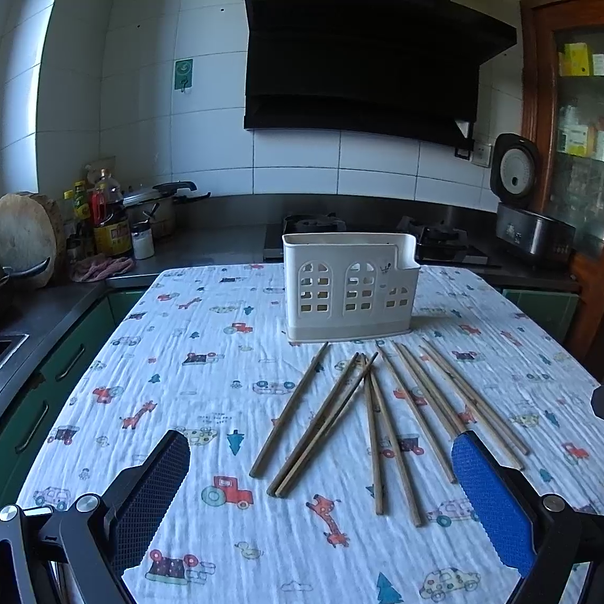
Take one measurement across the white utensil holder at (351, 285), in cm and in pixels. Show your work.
Physical size ≈ 15.7 cm
Edge pixels: (350, 232), (354, 339)
Size in pixels = √((354 − 350)² + (339 − 232)²) = 107 px
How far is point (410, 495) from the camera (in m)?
0.256
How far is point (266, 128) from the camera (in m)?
1.026
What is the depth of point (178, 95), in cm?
88.9
